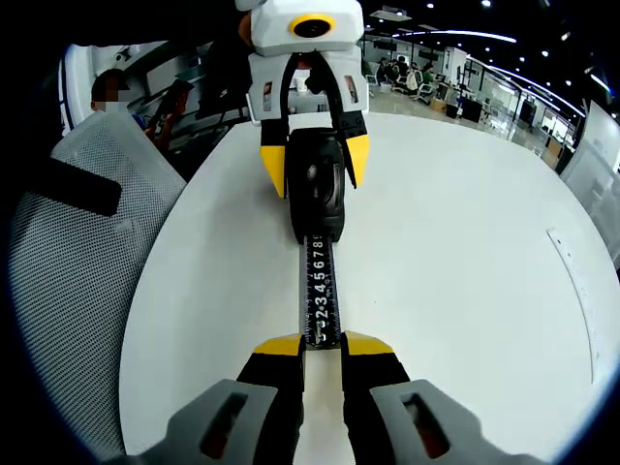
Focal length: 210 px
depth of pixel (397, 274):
16.0cm
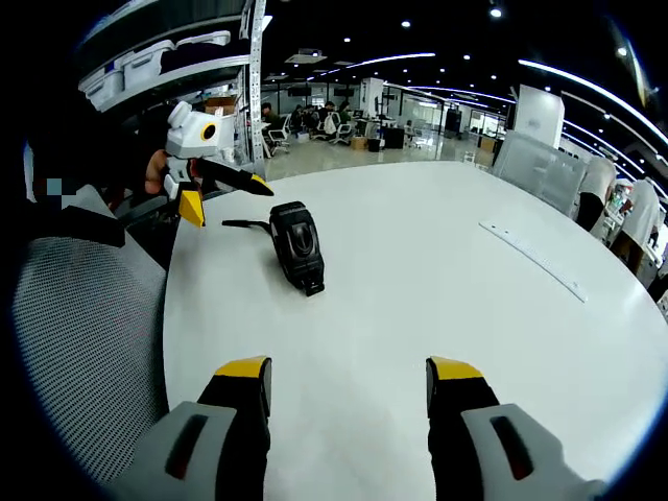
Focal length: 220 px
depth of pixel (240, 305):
24.0cm
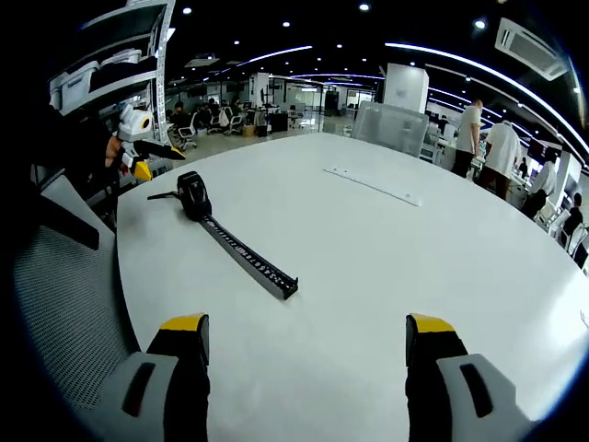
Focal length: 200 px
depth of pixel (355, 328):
19.7cm
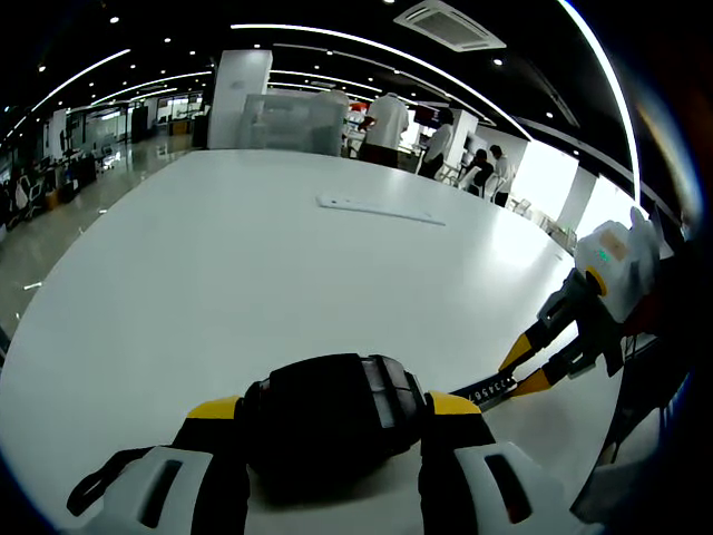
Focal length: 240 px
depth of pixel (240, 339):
17.0cm
